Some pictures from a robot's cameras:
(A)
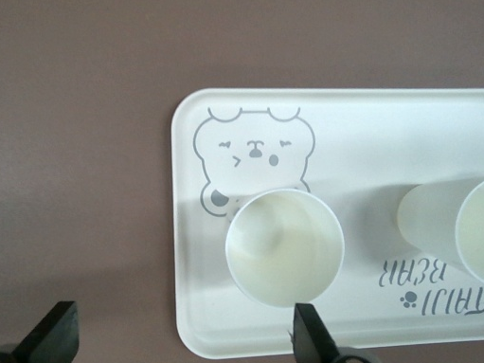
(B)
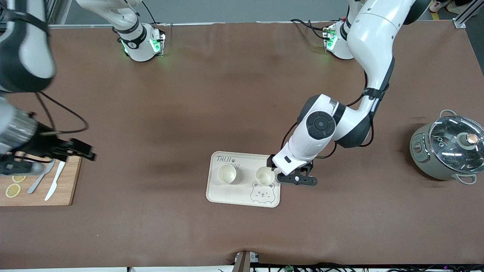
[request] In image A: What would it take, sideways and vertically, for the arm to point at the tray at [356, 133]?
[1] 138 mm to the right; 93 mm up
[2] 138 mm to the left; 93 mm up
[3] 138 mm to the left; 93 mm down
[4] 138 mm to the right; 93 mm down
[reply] 1
